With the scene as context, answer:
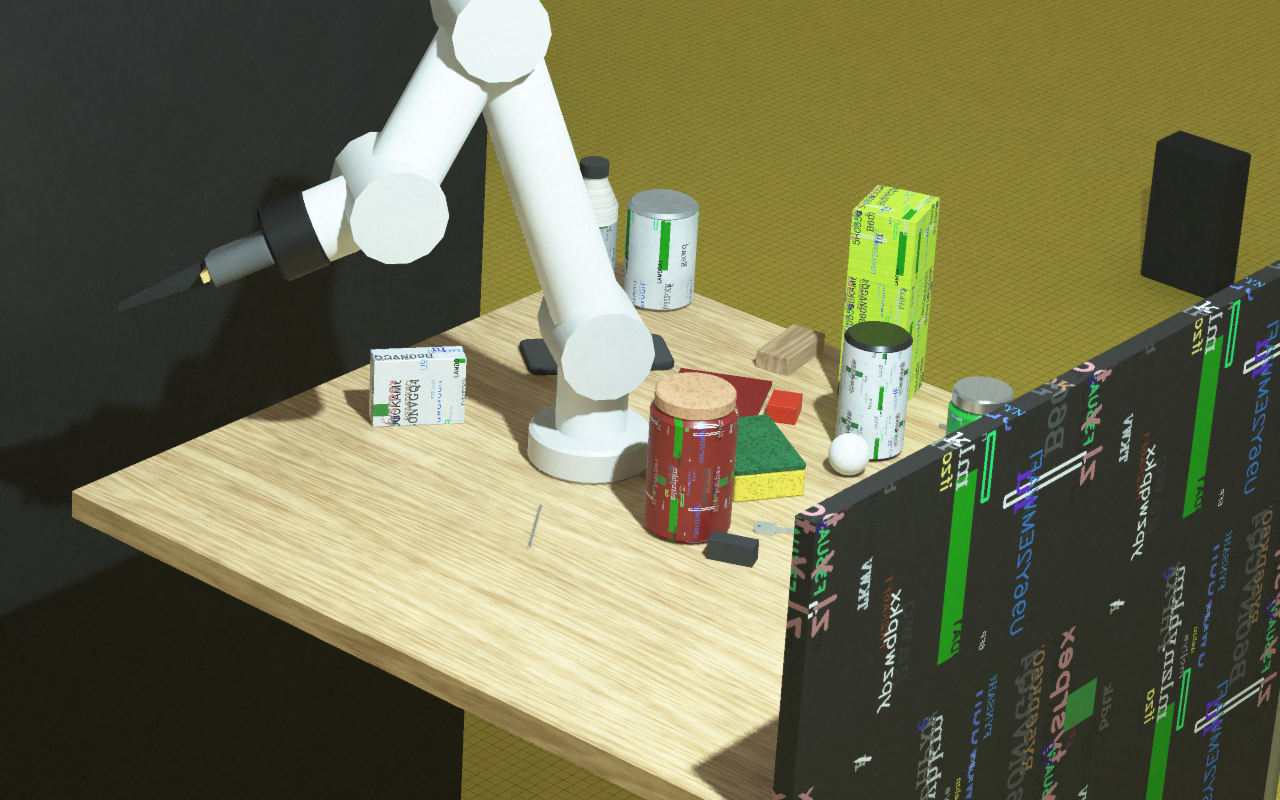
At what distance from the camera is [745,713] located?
3.221 metres

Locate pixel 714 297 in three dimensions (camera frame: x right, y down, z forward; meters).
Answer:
(0.120, -0.165, 6.160)

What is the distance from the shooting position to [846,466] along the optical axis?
361.3cm

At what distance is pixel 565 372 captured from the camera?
11.591ft

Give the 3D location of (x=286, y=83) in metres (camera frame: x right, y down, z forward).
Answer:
(-0.357, -0.320, 3.860)

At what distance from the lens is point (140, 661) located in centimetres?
397.4

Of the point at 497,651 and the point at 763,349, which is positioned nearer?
the point at 497,651

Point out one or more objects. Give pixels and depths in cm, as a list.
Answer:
- can [660,250]: 391.1 cm
- sponge [765,462]: 357.2 cm

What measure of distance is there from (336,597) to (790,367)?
0.653m

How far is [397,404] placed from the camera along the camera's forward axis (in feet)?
12.022

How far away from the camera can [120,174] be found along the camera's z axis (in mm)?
3715

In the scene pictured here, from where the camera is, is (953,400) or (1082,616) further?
(953,400)

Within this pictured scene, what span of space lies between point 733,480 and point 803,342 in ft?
1.283

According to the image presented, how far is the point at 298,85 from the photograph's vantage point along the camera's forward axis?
387.5cm

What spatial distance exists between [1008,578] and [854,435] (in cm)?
47.1

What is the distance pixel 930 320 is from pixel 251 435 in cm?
262.6

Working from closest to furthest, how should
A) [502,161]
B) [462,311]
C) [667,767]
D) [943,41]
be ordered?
[667,767]
[502,161]
[462,311]
[943,41]

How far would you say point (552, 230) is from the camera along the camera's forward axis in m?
3.484
